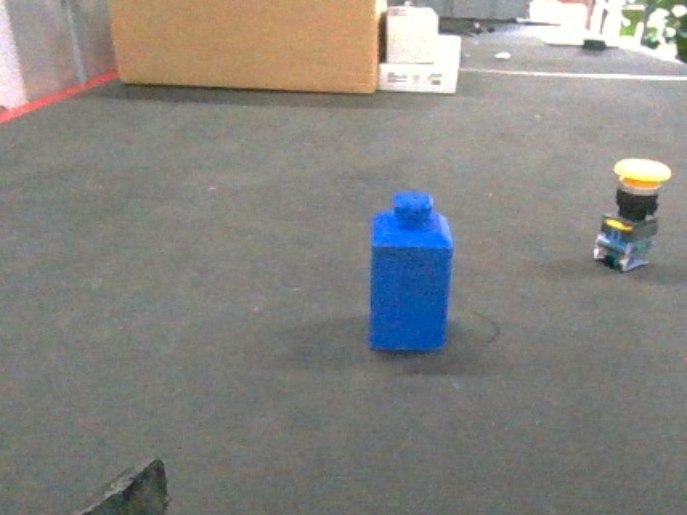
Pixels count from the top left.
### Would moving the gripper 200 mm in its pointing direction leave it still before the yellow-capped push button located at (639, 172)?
Yep.

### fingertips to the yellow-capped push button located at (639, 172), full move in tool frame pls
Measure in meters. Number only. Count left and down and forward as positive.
[-0.185, 0.057, 0.397]

